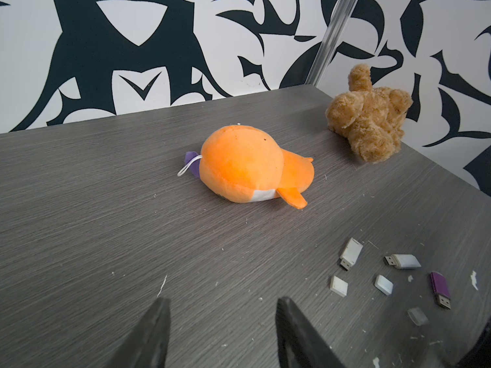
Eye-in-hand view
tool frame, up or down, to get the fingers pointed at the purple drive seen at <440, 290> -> Move down.
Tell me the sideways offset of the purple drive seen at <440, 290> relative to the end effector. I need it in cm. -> 30.0 cm to the right.
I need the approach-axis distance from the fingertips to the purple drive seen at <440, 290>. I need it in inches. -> I'd say 5.7 in.
